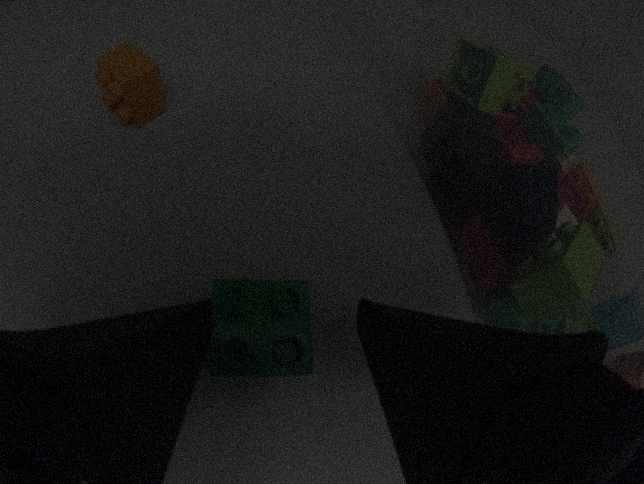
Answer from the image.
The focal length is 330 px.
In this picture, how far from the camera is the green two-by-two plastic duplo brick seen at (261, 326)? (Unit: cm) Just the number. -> 10.0
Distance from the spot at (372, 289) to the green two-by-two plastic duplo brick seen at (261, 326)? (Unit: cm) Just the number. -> 5.3
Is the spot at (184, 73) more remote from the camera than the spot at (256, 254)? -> Yep
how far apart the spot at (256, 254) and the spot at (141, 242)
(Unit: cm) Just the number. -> 4.7
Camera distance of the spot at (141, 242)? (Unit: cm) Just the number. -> 11.7
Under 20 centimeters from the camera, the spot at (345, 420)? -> Yep
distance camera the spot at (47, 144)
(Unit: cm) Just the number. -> 12.0
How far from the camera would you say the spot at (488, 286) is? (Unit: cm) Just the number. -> 12.6
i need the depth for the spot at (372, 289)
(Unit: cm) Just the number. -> 13.4
